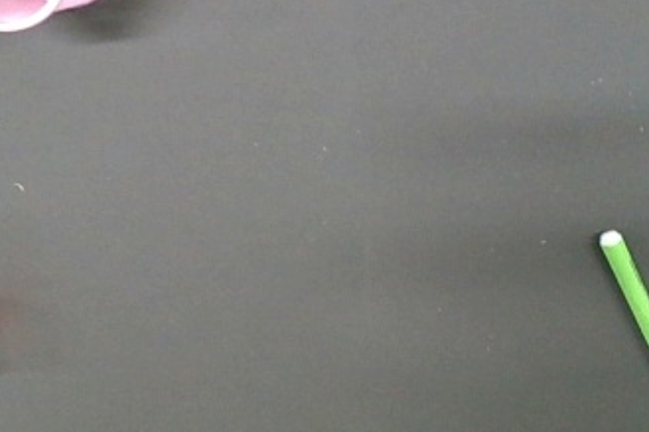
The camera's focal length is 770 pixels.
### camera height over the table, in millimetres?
531

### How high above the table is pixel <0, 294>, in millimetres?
0

